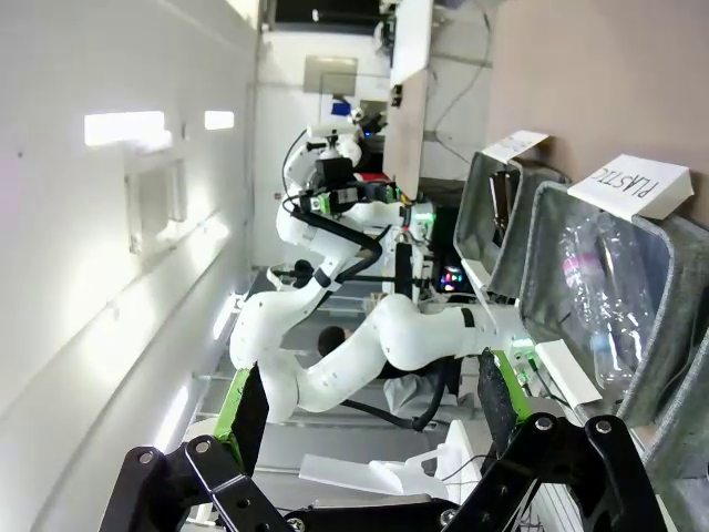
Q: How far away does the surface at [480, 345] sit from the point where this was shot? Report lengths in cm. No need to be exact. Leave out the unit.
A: 87
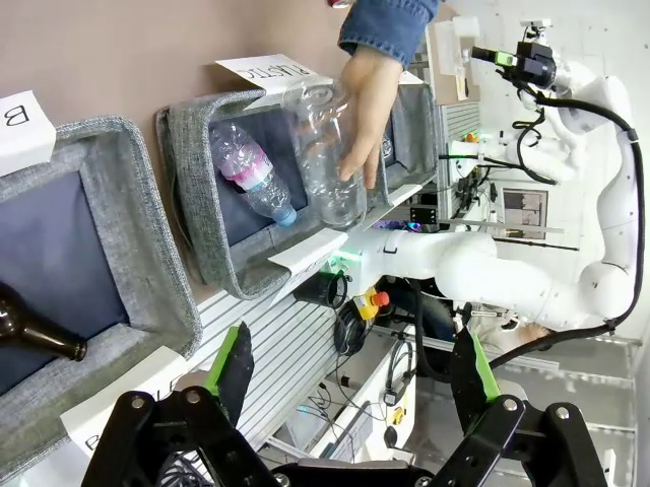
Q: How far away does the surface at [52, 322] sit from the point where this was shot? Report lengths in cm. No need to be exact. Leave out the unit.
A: 28
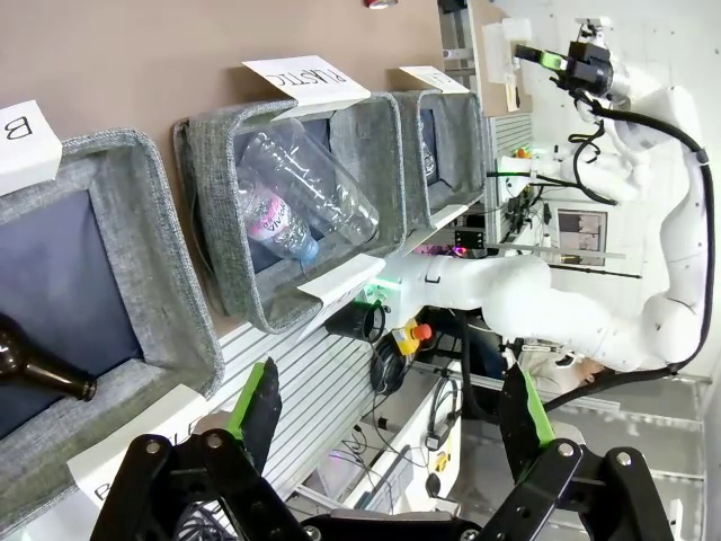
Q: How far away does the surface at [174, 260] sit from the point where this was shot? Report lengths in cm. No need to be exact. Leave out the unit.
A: 30
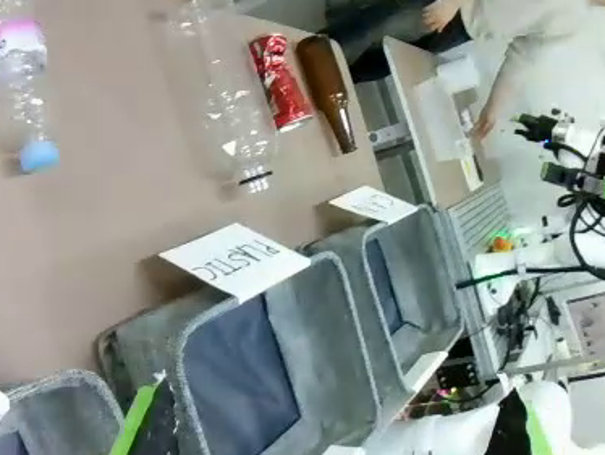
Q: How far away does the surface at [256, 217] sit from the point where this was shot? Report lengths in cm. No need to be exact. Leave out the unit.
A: 69
